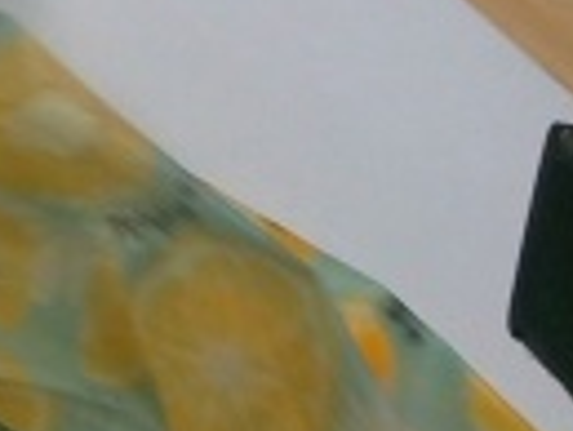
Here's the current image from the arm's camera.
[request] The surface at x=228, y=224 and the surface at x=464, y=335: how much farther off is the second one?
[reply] 0.104 meters
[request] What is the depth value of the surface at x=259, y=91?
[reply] 0.309 meters
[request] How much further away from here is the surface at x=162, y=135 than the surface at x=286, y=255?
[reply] 0.098 meters
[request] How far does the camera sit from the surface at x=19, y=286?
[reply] 0.212 meters
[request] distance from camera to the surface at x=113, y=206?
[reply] 0.207 meters
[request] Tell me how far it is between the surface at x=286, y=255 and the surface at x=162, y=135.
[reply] 0.109 meters
